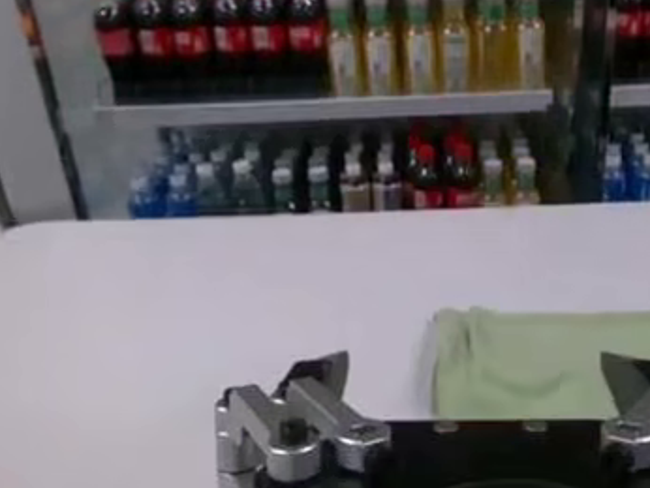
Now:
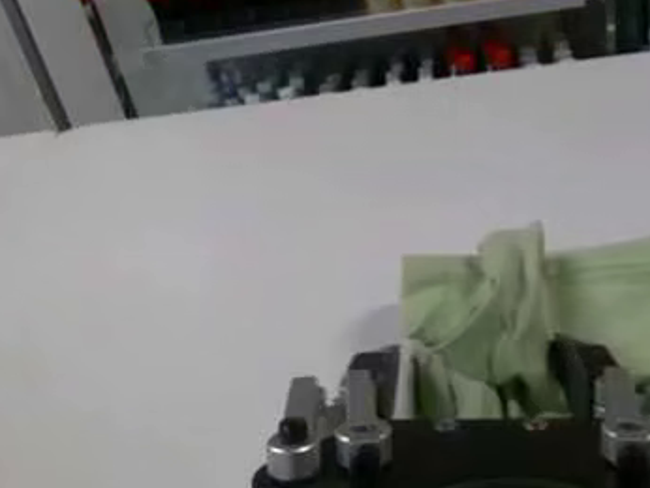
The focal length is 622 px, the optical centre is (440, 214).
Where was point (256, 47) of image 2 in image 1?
[214, 118]
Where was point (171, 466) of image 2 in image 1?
out of view
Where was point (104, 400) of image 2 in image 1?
out of view
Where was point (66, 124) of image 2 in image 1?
out of view
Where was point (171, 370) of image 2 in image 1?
out of view
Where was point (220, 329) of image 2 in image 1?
out of view
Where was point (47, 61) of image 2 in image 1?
out of view
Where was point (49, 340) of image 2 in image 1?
out of view
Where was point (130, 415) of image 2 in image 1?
out of view
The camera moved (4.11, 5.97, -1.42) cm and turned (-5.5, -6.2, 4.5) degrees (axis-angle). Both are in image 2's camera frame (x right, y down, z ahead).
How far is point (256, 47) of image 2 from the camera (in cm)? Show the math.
Match in image 1: (214, 118)
Lens distortion: small
Corrected for the turn = (214, 118) rotated by (5.5, 6.2, -4.5) degrees = (275, 75)
Shift in y = 75 - 47 = 28 px
Pixels from centre = 75 - 214 = -139 px
Depth = (focal length × move down - pixels from centre × move ahead) / shift = (622 × 5.97 - (-139) × (-1.42)) / 28 = (3713.34 - 197.38) / 28 = 3515.96 / 28 = 125.6 cm
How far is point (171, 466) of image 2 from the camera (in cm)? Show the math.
Match in image 1: out of view, so can't triangulate
Estimated depth ≈ 24.1 cm
